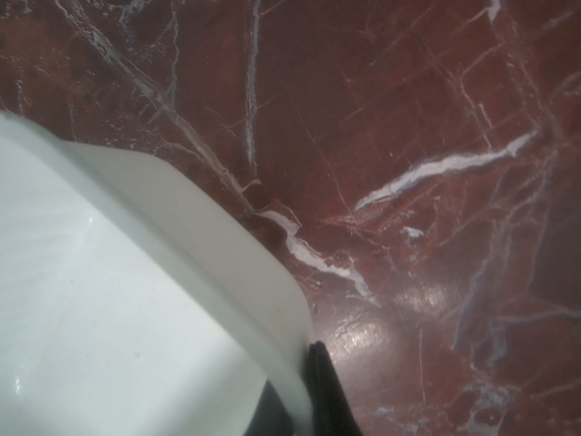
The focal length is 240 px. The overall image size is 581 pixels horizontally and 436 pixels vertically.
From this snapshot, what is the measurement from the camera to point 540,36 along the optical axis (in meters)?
0.152

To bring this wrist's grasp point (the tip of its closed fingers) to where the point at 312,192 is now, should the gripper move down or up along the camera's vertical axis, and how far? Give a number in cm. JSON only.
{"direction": "up", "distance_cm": 6.8}

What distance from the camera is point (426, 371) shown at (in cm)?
19.2

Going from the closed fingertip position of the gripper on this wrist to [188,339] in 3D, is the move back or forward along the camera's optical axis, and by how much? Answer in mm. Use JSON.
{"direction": "forward", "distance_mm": 54}

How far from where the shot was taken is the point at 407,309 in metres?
0.187

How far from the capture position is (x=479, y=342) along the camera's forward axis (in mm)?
184

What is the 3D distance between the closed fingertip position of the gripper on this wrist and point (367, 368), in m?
0.133

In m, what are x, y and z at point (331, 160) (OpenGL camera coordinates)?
(0.030, 0.040, -0.179)

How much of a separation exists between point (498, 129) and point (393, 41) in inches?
3.63

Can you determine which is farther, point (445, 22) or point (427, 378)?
point (427, 378)

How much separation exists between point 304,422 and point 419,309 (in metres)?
0.157

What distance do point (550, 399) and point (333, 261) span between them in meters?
0.195

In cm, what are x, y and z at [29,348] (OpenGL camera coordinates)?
(-17.5, -8.2, -17.2)

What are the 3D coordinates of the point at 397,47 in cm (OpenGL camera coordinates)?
(7.4, 10.9, -16.4)

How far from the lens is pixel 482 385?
7.40 inches

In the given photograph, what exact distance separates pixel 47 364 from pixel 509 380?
13.38 inches

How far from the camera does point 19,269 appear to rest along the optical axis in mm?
132

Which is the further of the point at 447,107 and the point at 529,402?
the point at 529,402

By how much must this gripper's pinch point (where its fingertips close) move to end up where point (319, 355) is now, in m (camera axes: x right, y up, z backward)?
(0.005, 0.006, 0.012)

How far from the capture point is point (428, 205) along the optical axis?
17.5 cm

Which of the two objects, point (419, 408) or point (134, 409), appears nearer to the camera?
point (134, 409)

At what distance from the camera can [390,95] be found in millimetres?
168

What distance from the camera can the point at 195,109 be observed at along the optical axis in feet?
0.612

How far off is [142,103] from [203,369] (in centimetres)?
18.2
